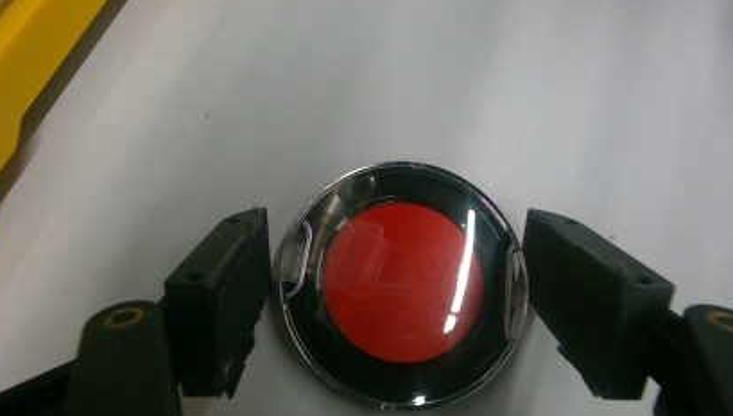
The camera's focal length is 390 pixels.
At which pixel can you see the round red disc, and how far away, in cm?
(404, 284), 10.0 cm
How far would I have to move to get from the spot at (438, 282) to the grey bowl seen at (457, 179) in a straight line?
This photo doesn't show any grey bowl.
